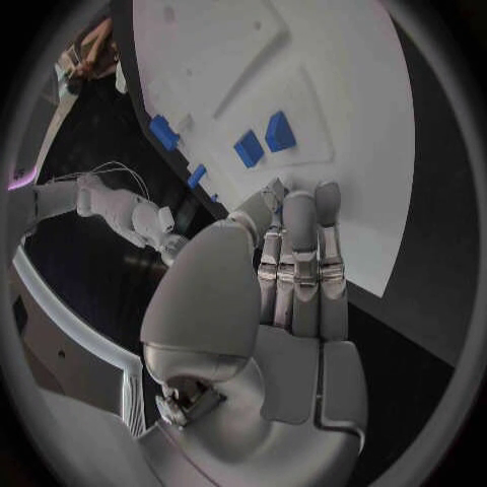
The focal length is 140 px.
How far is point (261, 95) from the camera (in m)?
0.071
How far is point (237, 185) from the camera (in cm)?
21.5
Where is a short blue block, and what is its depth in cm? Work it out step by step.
Position in the image: (249, 149)
Endpoints: (242, 137), (257, 161)
Size in the image = √((257 − 242)² + (161 − 137)²) = 28 px
Physical size ≈ 2.0 cm
Depth = focal length × physical size ÷ size in the image = 140 × 2.0 ÷ 28 = 10.0 cm
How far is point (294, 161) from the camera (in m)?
0.095
